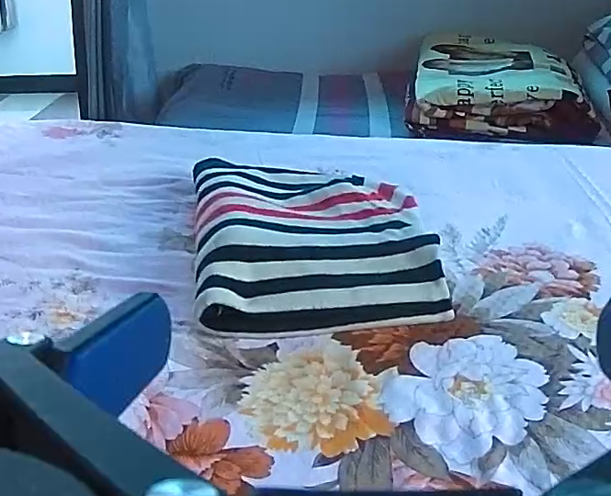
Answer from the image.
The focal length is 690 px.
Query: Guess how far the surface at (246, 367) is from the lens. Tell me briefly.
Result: The surface at (246, 367) lies at roughly 0.524 metres from the camera.
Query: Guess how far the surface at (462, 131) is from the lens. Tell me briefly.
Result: The surface at (462, 131) lies at roughly 1.680 metres from the camera.
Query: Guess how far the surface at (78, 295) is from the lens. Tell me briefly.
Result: The surface at (78, 295) lies at roughly 0.597 metres from the camera.
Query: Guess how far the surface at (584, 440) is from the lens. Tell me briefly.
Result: The surface at (584, 440) lies at roughly 0.434 metres from the camera.
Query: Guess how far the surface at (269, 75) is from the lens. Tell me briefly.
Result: The surface at (269, 75) lies at roughly 2.189 metres from the camera.
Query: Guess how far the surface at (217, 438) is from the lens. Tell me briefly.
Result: The surface at (217, 438) lies at roughly 0.453 metres from the camera.
